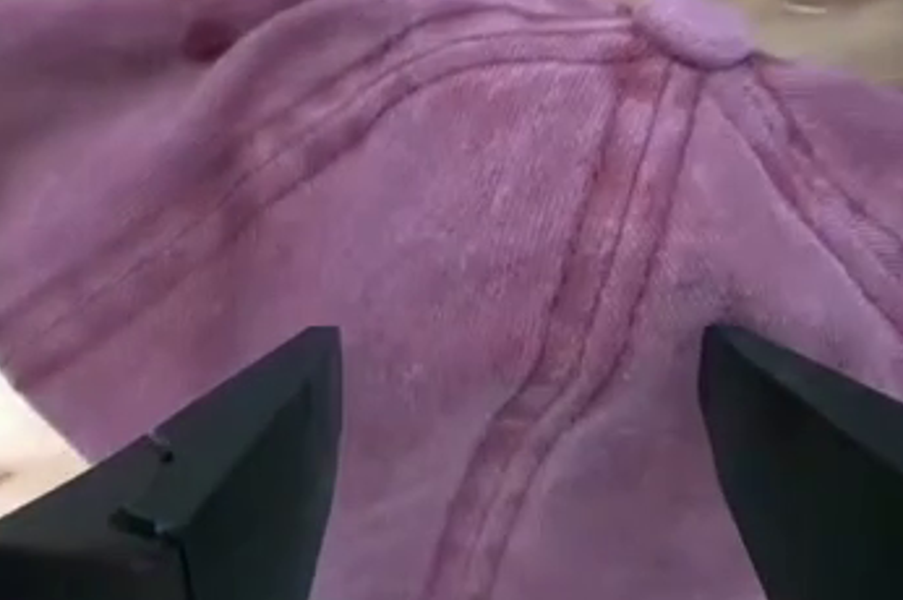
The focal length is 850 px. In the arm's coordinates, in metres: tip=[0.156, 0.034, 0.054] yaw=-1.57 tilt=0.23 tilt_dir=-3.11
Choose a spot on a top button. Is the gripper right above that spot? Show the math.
Top button: pixel (698, 30)
Spot straight below the gripper: (530, 288)
Error right in the image ≈ 0.026 m
Error up in the image ≈ 0.029 m
Image right, in the arm's axes = (cos(yaw), sin(yaw)) = (cos(-1.57), sin(-1.57)) = (0.001, -1.000)
Image up, in the arm's axes = (-sin(yaw), cos(yaw)) = (1.000, 0.001)
Move = error right * image right + error up * image up = 0.026 * (0.001, -1.000) + 0.029 * (1.000, 0.001) = (0.029, -0.026) m
New position = tip + move = (0.156, 0.034) + (0.029, -0.026) = (0.185, 0.008) m
Distance to move = sqrt(0.029^2 + (-0.026)^2) = 0.039 m
Lined up (within 0.02 m)? 0.039 >= 0.02, so no
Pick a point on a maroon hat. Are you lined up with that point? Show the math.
Maroon hat: pixel (478, 163)
Spot straight below the gripper: (530, 288)
Error right in the image ≈ -0.007 m
Error up in the image ≈ 0.014 m
Image right, in the arm's axes = (cos(yaw), sin(yaw)) = (cos(-1.57), sin(-1.57)) = (0.001, -1.000)
Image up, in the arm's axes = (-sin(yaw), cos(yaw)) = (1.000, 0.001)
Move = error right * image right + error up * image up = -0.007 * (0.001, -1.000) + 0.014 * (1.000, 0.001) = (0.014, 0.007) m
New position = tip + move = (0.156, 0.034) + (0.014, 0.007) = (0.170, 0.041) m
Distance to move = sqrt(0.014^2 + 0.007^2) = 0.016 m
Lined up (within 0.02 m)? 0.016 < 0.02, so yes
